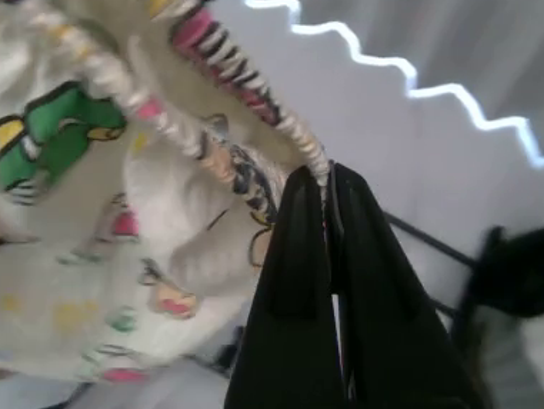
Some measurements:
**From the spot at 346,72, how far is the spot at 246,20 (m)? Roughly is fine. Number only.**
0.4

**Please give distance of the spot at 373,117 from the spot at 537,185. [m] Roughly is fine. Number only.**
0.5

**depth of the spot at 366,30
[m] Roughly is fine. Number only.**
1.4

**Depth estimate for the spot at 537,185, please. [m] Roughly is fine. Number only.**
1.2

